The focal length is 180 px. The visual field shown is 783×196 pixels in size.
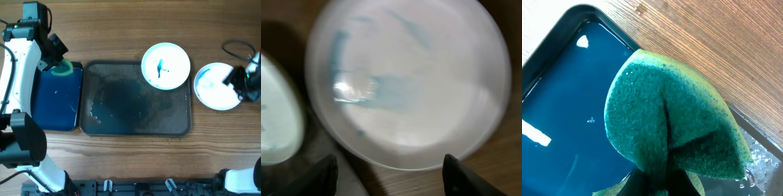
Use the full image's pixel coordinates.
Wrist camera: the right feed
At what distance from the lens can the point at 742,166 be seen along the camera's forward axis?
72 mm

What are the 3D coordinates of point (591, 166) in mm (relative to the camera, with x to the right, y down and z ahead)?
(-86, 98, 256)

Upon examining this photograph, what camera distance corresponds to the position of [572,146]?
0.247m

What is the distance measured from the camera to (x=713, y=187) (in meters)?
0.280

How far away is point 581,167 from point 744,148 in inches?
9.51

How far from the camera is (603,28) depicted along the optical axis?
21.8 cm

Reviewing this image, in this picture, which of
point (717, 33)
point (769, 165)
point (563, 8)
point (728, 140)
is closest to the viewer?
point (728, 140)

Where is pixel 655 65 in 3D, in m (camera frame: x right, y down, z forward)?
(0.001, -0.013, 0.075)

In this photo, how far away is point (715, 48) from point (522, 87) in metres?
0.243

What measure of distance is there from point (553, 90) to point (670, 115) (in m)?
0.204

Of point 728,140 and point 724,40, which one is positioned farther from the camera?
point 724,40

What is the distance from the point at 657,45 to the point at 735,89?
12.8cm

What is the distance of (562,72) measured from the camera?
0.225 metres

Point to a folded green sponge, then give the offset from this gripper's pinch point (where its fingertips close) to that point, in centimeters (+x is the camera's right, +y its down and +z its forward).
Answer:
(671, 119), offset (0.4, -2.5, -2.0)

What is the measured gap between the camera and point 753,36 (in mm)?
239

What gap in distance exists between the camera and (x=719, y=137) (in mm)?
73

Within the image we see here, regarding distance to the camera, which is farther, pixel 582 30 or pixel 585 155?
pixel 585 155

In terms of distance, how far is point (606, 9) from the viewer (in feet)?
0.714
